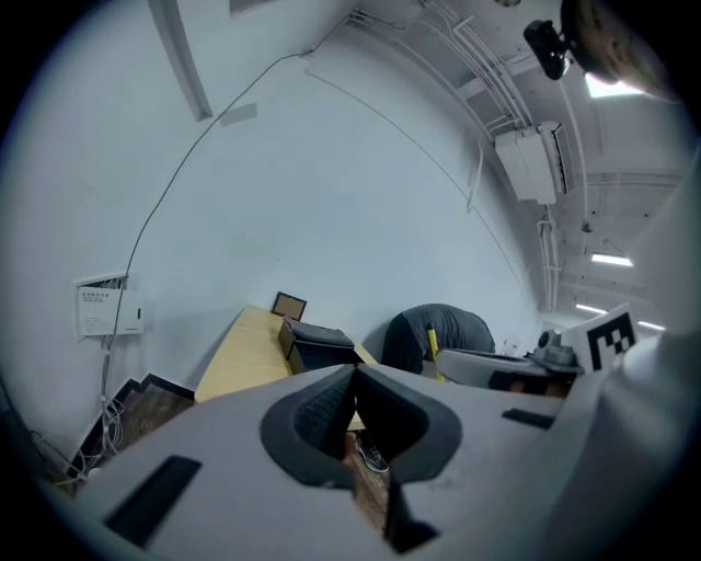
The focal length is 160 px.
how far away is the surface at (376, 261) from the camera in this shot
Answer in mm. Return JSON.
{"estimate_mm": 951}
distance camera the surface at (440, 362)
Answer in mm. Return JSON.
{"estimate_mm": 151}
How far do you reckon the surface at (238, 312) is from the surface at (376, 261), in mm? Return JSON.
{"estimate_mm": 781}
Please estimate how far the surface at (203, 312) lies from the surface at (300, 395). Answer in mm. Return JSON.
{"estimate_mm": 891}
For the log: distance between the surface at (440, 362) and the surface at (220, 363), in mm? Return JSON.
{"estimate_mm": 430}
